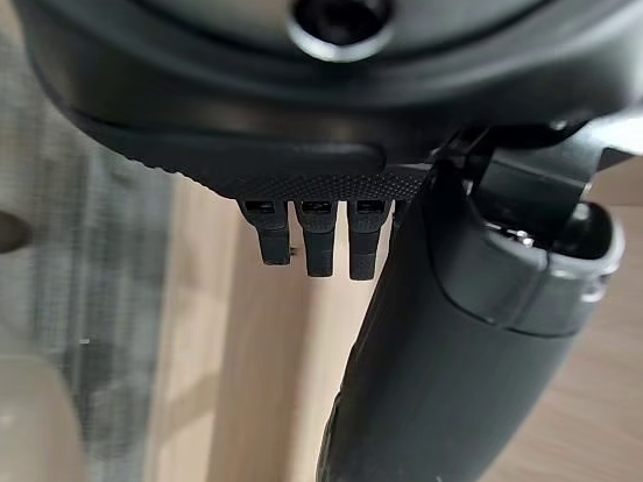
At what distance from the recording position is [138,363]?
2.333 feet

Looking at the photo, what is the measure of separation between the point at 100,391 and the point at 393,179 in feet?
2.561

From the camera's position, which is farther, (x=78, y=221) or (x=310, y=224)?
(x=78, y=221)

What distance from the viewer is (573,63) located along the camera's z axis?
4.3 centimetres

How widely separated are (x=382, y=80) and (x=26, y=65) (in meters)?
0.737

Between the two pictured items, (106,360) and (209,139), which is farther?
(106,360)

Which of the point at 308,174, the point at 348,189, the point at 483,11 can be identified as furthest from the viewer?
the point at 348,189

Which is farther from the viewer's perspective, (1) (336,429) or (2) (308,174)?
(1) (336,429)

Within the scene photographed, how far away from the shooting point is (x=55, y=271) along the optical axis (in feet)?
2.030

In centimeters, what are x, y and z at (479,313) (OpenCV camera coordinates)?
(2.7, 1.2, 5.8)

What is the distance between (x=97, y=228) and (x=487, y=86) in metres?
0.730

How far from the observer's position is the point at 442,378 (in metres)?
0.066

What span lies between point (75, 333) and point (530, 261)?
0.763 meters

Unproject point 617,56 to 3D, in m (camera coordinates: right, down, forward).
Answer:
(0.037, -0.023, 0.042)

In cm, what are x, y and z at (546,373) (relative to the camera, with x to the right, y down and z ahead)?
(4.1, 2.4, 6.0)

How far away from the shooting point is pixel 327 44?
4.6 cm

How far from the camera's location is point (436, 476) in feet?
0.264

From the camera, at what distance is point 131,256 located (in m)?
0.688

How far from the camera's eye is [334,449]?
9.2cm

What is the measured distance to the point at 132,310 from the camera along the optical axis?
2.286ft

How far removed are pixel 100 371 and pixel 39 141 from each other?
40.4 centimetres

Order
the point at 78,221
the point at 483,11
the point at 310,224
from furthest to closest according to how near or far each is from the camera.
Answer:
the point at 78,221
the point at 310,224
the point at 483,11

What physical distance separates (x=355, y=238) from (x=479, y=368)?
106mm
